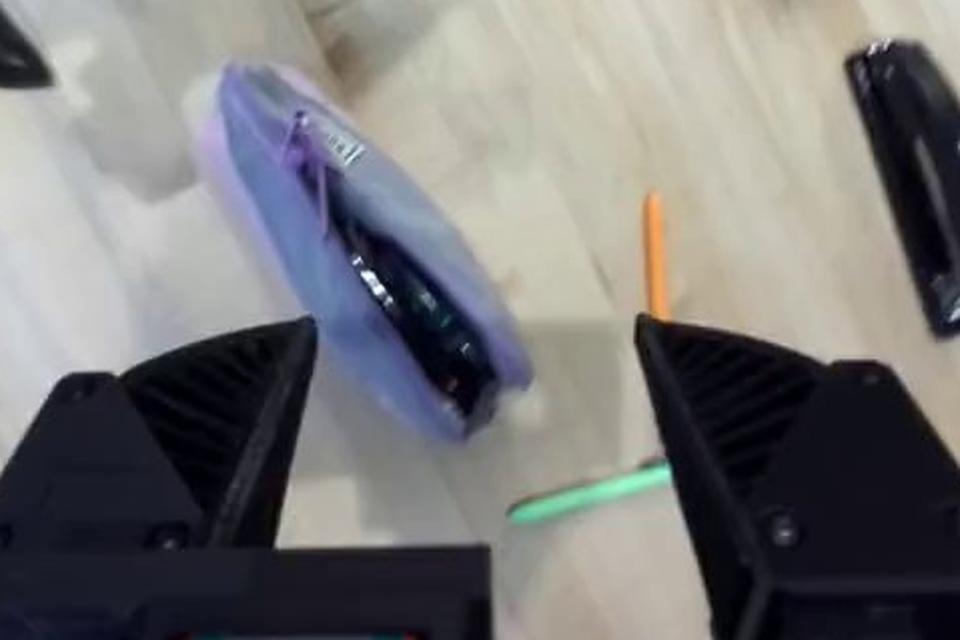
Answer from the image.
[INFO] farther one between the green pen at [540, 508] and the bag at [387, 279]: The green pen.
[INFO] the bag at [387, 279] major axis length: 22.2 cm.
[INFO] the bag at [387, 279] est. width: 8.1 cm.
